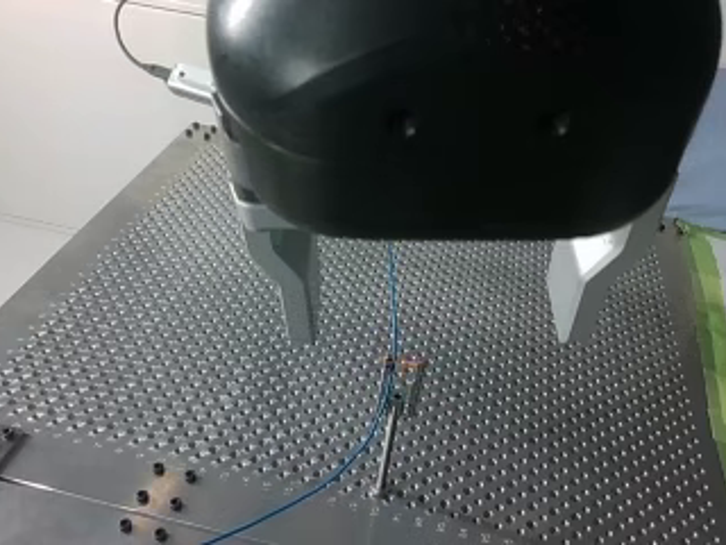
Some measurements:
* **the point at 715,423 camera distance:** 74 centimetres.
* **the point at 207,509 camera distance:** 59 centimetres.
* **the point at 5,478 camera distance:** 60 centimetres.
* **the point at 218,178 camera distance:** 105 centimetres.
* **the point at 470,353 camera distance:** 79 centimetres.
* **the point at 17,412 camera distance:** 66 centimetres.
